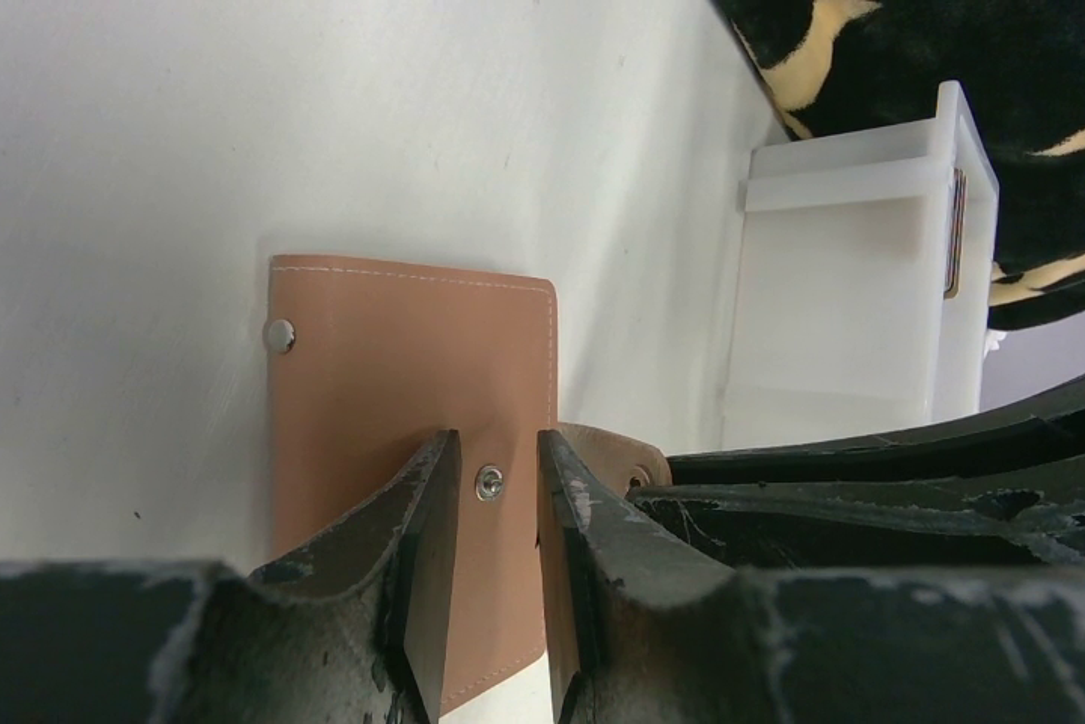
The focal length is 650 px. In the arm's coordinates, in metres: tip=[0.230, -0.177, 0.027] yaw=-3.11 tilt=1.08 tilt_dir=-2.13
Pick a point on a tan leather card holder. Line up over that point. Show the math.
Tan leather card holder: pixel (419, 355)
Going straight down, the gripper lands at: (467, 440)
Offset right in the image ≈ -0.014 m
Offset up in the image ≈ 0.020 m
Image right, in the arm's axes = (cos(yaw), sin(yaw)) = (cos(-3.11), sin(-3.11)) = (-1.000, -0.032)
Image up, in the arm's axes = (-sin(yaw), cos(yaw)) = (0.032, -1.000)
Move = offset right × image right + offset up × image up = -0.014 × (-1.000, -0.032) + 0.020 × (0.032, -1.000) = (0.015, -0.020) m
New position = tip + move = (0.230, -0.177) + (0.015, -0.020) = (0.245, -0.197) m
Distance to move = √(0.015² + (-0.020)²) = 0.025 m
Lined up to begin with (within 0.02 m)? 0.025 ≥ 0.02, so no
